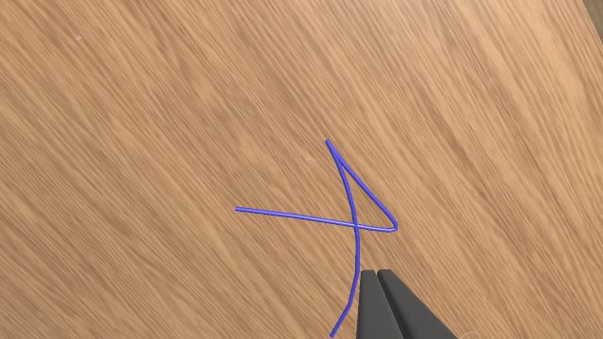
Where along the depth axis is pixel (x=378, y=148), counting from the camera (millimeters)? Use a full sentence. The range from the camera to pixel (x=378, y=148) is 250 mm.
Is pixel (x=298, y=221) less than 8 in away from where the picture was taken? No
